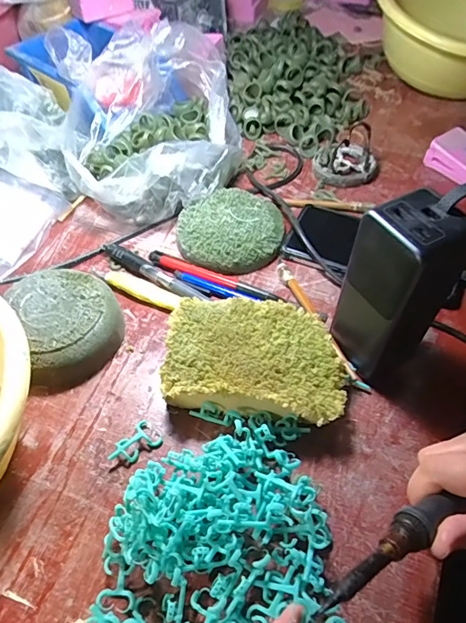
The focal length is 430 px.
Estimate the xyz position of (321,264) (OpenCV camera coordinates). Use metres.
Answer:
(0.084, -0.040, 0.420)

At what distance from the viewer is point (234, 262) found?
416 mm

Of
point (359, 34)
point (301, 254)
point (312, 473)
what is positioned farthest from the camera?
point (359, 34)

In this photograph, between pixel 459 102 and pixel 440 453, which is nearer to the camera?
pixel 440 453

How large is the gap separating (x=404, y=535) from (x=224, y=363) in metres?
0.16

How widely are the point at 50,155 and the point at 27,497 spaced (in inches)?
13.94

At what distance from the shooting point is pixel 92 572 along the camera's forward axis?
0.827ft

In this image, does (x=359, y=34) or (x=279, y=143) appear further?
(x=359, y=34)

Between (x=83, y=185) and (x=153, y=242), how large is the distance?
0.08m

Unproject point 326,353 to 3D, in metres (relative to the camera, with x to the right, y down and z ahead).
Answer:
(0.071, 0.034, 0.325)

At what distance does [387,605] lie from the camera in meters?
0.24

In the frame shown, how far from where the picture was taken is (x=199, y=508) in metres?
0.25

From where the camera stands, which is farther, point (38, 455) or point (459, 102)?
point (459, 102)

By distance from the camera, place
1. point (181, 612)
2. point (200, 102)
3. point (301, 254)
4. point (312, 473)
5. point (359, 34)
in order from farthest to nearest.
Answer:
point (359, 34), point (200, 102), point (301, 254), point (312, 473), point (181, 612)

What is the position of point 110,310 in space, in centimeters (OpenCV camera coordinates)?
(-10.3, 0.2, 36.2)

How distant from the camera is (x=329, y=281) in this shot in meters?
0.42

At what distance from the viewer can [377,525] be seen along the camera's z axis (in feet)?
0.89

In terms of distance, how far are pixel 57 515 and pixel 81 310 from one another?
0.16 m

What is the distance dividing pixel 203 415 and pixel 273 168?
1.084 feet

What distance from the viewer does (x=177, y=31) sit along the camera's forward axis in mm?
493

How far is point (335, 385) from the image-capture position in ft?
1.02

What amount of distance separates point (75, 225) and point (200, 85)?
228 millimetres

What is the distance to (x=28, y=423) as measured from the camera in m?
0.32
